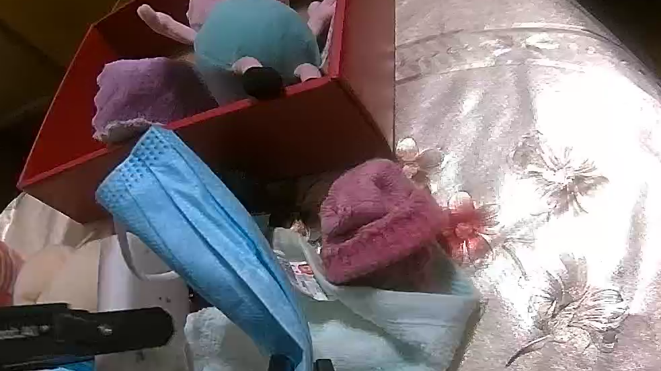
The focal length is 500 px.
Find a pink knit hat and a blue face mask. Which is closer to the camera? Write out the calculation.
Pink knit hat: pixel (378, 218), depth ≈ 20.0 cm
Blue face mask: pixel (161, 194), depth ≈ 14.1 cm
Comparison: 14.1 < 20.0
Answer: blue face mask
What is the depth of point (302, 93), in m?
0.218
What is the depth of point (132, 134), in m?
0.277
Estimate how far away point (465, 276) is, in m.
0.216
